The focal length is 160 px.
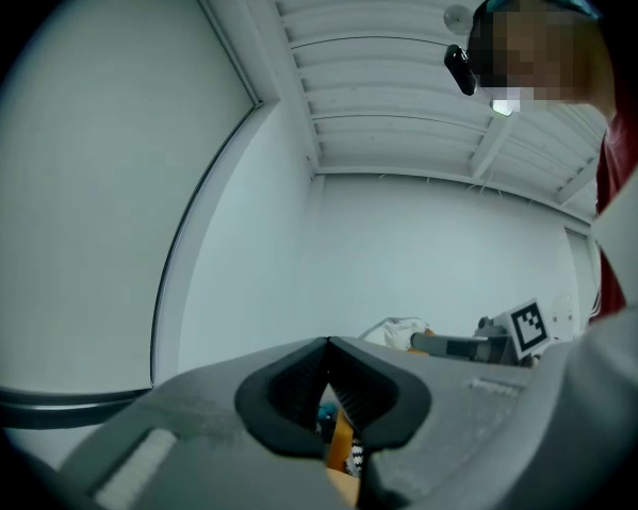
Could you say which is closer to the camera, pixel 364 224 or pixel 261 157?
pixel 261 157

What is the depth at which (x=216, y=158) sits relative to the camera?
78.7cm

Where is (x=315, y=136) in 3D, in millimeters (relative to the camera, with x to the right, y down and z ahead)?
(-40, -1311, 1536)

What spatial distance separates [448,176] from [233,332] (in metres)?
2.47

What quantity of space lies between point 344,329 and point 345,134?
197.6 cm

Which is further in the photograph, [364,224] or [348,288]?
[364,224]

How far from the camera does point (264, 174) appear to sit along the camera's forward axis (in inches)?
38.13

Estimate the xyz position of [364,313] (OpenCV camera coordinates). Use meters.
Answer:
(0.403, 0.520, 1.342)

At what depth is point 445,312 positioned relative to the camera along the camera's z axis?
1.19 m

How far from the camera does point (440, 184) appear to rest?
5.199 feet

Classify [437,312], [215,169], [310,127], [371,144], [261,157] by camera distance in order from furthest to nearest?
[371,144] > [310,127] > [437,312] > [261,157] > [215,169]

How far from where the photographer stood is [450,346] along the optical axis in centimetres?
14.9

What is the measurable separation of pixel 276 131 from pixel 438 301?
6.514 feet

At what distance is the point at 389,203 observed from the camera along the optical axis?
5.363ft

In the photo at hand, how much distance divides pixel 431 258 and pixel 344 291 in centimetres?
92.3

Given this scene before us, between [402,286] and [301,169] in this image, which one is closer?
[402,286]

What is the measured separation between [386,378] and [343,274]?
4.778ft

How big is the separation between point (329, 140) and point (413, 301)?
1.91 metres

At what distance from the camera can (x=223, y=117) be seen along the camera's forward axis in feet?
2.45

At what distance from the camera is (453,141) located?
117.4 cm

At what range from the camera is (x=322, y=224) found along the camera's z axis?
1.70 m

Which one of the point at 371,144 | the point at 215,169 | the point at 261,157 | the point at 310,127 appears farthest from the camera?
the point at 371,144

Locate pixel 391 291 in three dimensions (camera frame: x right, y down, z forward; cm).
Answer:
(65.5, 33.0, 136.0)
